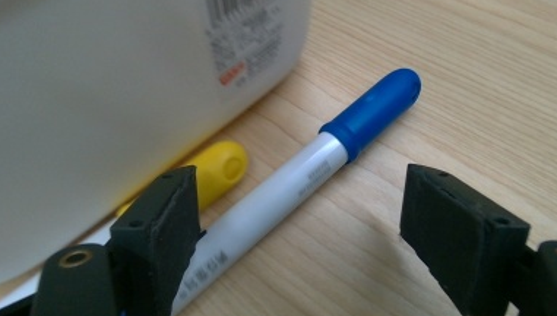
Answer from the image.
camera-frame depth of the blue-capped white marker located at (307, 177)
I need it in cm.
10.9 centimeters.

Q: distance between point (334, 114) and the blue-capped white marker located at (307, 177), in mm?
39 millimeters.

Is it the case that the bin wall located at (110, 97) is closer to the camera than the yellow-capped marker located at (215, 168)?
Yes.

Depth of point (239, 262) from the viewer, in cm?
11.0 centimeters.

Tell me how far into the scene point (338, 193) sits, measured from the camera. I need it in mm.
120 millimeters.

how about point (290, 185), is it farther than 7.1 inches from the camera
No.

